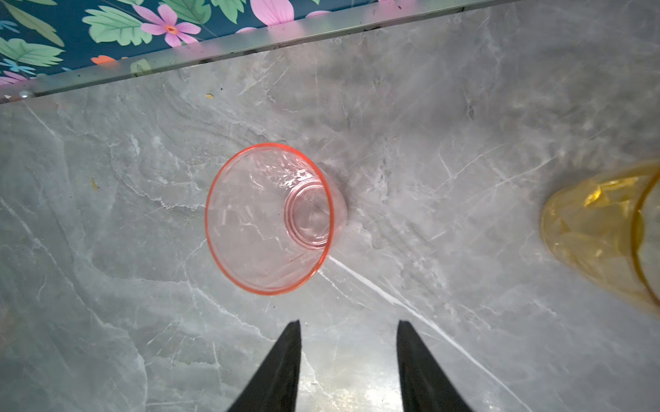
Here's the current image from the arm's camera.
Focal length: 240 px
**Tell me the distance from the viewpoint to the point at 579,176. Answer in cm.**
~16.8 cm

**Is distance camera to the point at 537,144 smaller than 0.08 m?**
nope

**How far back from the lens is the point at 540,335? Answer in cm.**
~17.6 cm

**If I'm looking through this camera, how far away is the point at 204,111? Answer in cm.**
~26.7 cm

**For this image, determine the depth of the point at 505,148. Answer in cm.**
~18.4 cm

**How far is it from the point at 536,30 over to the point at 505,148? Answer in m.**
~0.094 m

